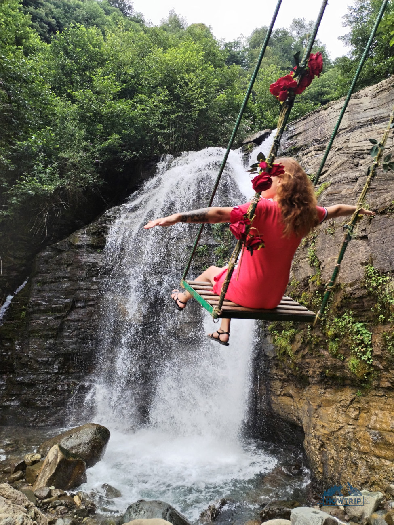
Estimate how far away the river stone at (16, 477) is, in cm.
516.4
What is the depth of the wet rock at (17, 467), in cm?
535.9
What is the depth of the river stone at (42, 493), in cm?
459.8
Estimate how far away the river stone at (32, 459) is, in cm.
551.2
